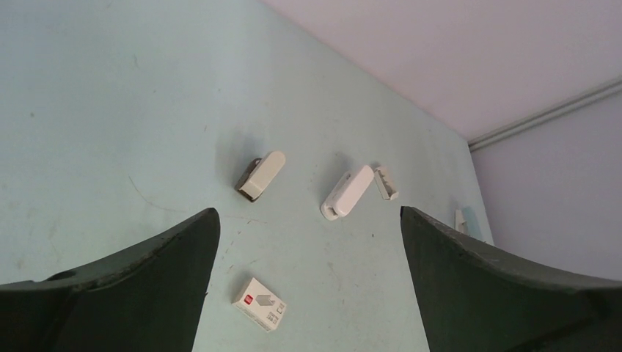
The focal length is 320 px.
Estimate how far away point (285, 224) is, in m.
0.419
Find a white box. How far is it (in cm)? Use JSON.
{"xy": [260, 304], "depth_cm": 34.0}
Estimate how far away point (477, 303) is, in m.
0.081
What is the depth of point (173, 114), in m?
0.367
